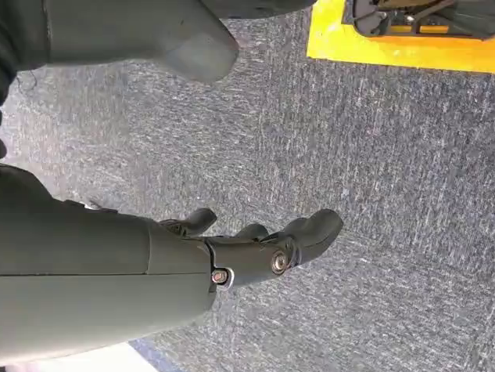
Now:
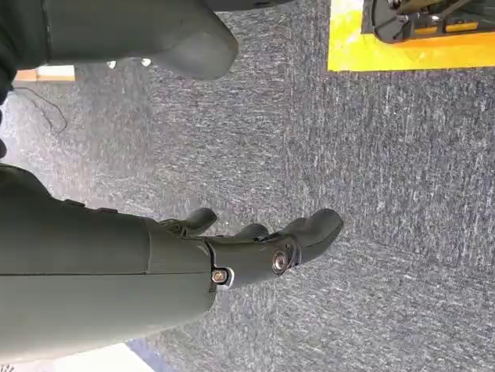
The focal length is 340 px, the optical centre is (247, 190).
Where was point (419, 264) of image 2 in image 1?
[374, 249]
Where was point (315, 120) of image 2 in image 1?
[291, 104]
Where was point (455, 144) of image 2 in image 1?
[417, 141]
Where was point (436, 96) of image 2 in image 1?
[405, 93]
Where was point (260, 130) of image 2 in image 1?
[236, 109]
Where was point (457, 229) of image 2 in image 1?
[410, 220]
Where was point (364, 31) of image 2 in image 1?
[344, 21]
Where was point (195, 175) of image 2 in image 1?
[169, 148]
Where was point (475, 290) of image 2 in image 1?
[420, 275]
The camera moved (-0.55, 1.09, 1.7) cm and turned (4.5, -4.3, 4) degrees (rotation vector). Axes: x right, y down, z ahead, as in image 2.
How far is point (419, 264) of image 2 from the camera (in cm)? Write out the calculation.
Same point in image 1: (374, 249)
Lens distortion: small
Without the rotation = (374, 249) rotated by (-4.5, 4.3, -4) degrees = (411, 269)
Parallax in x = 411 - 419 = -8 px, too small to triangulate
Estimated depth ≈ 55.5 cm
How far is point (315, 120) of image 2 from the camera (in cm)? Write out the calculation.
Same point in image 1: (291, 104)
Lens distortion: small
Without the rotation = (291, 104) rotated by (-4.5, 4.3, -4) degrees = (311, 127)
Parallax in y = 127 - 120 = 7 px, too small to triangulate
Estimated depth ≈ 62.6 cm
